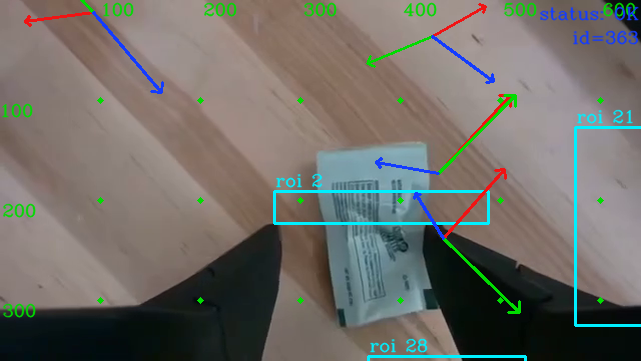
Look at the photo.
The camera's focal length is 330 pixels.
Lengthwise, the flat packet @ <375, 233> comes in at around 5.3 centimeters.
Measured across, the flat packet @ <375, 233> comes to 3.0 centimeters.
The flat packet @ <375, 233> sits 9.8 centimeters from the camera.
